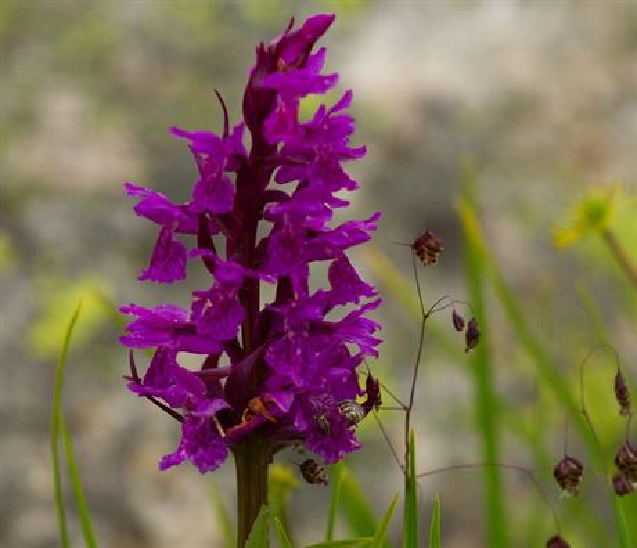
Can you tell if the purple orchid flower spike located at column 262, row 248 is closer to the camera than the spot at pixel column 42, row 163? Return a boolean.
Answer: True
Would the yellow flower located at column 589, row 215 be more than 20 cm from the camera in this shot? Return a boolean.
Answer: True
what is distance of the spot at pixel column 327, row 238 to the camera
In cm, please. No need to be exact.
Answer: 26 cm
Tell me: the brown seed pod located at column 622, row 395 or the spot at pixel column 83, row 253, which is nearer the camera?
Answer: The brown seed pod located at column 622, row 395
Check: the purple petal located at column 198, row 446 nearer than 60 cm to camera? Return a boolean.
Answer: True
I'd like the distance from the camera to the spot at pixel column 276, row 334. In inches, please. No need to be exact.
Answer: 10 in
